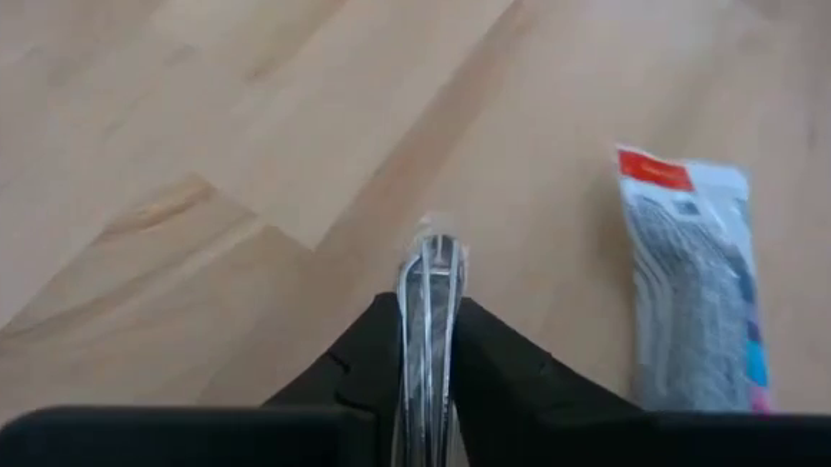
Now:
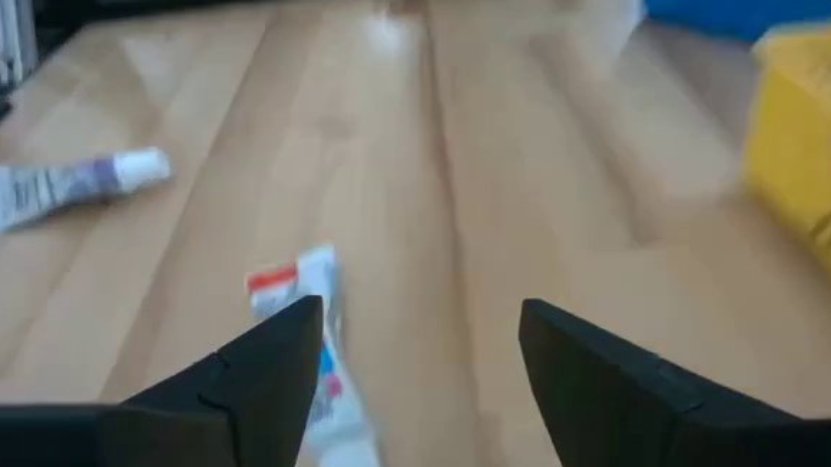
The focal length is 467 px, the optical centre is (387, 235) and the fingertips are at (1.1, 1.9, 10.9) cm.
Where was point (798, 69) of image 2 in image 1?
out of view
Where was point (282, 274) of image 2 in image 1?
[670, 177]
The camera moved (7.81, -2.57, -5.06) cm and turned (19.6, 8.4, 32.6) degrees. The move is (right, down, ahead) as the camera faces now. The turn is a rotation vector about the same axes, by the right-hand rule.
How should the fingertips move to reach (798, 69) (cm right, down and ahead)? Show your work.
In image 1: out of view, so can't triangulate
Depth ~ 16.4 cm
Right of the camera ~ 14.6 cm
Down from the camera ~ -5.9 cm
From the fingertips = (right, down, depth) - fingertips = (14.6, -5.9, 16.4) - (1.1, 1.9, 10.9) = (13.5, -7.8, 5.5) cm
Between the fingers? no
